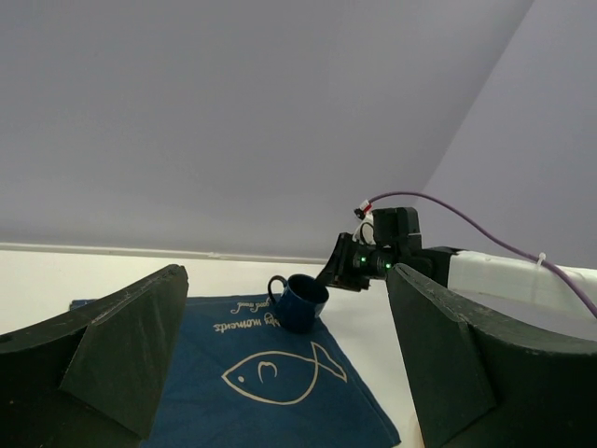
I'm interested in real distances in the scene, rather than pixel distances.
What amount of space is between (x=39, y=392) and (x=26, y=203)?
2.303 ft

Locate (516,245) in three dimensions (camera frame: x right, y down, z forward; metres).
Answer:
(0.492, 0.038, 0.827)

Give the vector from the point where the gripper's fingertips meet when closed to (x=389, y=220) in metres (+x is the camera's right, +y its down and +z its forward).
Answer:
(0.148, -0.030, 0.439)

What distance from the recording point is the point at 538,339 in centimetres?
7.0

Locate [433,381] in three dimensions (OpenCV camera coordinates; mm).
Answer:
(37, 43, 102)

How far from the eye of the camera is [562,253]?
0.748m

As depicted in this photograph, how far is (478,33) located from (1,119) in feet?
3.045

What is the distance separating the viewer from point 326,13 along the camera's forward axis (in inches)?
25.45

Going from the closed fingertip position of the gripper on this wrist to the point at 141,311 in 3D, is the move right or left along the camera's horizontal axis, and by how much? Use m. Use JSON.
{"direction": "left", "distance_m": 0.042}

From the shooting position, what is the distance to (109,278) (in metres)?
0.651

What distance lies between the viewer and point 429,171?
101.4cm

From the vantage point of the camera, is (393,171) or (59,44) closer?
(59,44)

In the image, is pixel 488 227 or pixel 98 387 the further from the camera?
pixel 488 227

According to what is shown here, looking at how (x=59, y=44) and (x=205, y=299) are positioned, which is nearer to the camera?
(x=59, y=44)

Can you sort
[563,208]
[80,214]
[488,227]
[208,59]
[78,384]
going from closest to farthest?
[78,384] → [208,59] → [80,214] → [563,208] → [488,227]

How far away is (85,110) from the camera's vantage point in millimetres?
579

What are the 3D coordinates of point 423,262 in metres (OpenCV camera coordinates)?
(0.177, 0.048, 0.526)

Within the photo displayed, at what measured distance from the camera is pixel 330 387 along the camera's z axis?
0.632 m

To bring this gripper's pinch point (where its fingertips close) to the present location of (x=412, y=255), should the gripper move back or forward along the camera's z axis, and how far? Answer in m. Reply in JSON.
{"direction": "forward", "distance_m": 0.403}

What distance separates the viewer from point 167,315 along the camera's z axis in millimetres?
129

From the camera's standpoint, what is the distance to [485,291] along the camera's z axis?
0.489 metres

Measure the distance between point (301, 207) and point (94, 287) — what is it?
1.556ft

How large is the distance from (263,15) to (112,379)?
0.649m

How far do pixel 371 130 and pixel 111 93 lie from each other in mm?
538

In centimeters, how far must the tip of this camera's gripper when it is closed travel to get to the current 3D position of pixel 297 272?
77.5

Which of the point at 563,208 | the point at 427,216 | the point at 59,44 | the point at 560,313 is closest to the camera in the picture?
the point at 560,313

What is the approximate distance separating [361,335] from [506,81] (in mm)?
689
